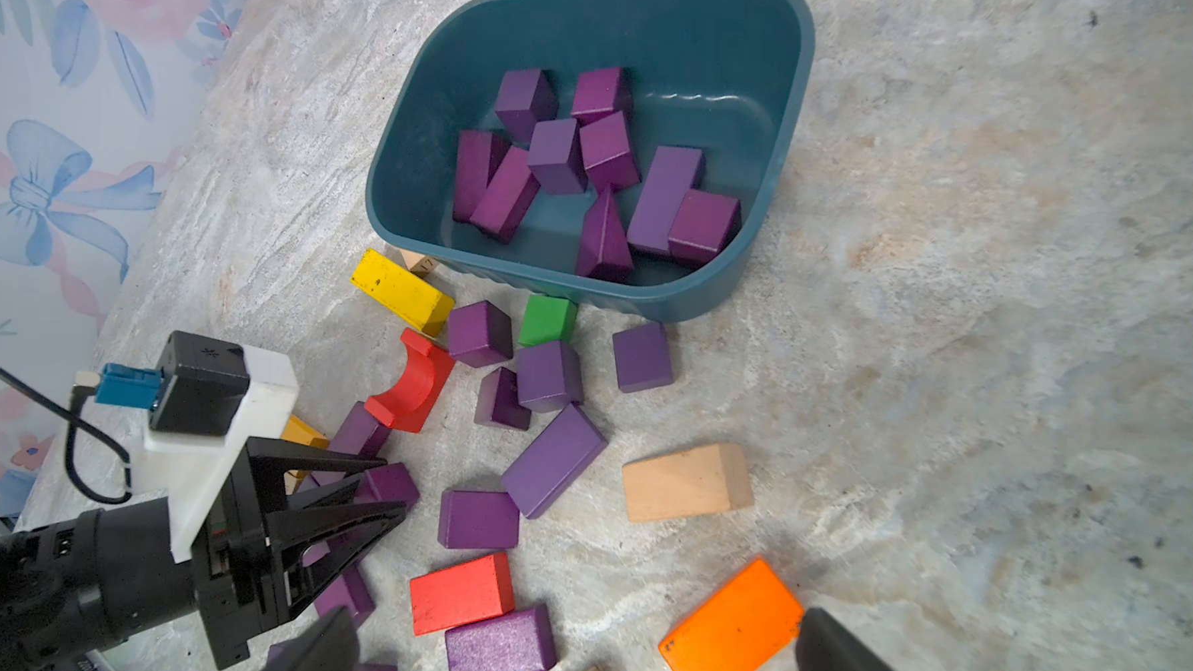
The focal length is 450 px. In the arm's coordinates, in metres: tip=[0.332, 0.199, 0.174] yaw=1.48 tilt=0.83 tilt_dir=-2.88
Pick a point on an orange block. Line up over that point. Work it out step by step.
Orange block: at (731, 633)
Spot straight below the gripper: (694, 570)
Offset right in the image ≈ 0.019 m
Offset up in the image ≈ -0.021 m
Image right, in the arm's axes = (cos(yaw), sin(yaw)) = (cos(1.48), sin(1.48)) = (0.091, 0.996)
Image up, in the arm's axes = (-sin(yaw), cos(yaw)) = (-0.996, 0.091)
Move = offset right × image right + offset up × image up = 0.019 × (0.091, 0.996) + (-0.021) × (-0.996, 0.091) = (0.023, 0.017) m
New position = tip + move = (0.332, 0.199) + (0.023, 0.017) = (0.355, 0.216) m
Length of the move = √(0.023² + 0.017²) = 0.029 m
Lined up to begin with (within 0.02 m)? 0.029 ≥ 0.02, so no
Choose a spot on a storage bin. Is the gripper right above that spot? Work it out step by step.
Storage bin: at (417, 150)
Spot straight below the gripper: (694, 570)
Offset right in the image ≈ -0.157 m
Offset up in the image ≈ 0.243 m
Image right, in the arm's axes = (cos(yaw), sin(yaw)) = (cos(1.48), sin(1.48)) = (0.091, 0.996)
Image up, in the arm's axes = (-sin(yaw), cos(yaw)) = (-0.996, 0.091)
Move = offset right × image right + offset up × image up = -0.157 × (0.091, 0.996) + 0.243 × (-0.996, 0.091) = (-0.256, -0.134) m
New position = tip + move = (0.332, 0.199) + (-0.256, -0.134) = (0.076, 0.065) m
Length of the move = √((-0.256)² + (-0.134)²) = 0.289 m
Lined up (within 0.02 m)? 0.289 ≥ 0.02, so no
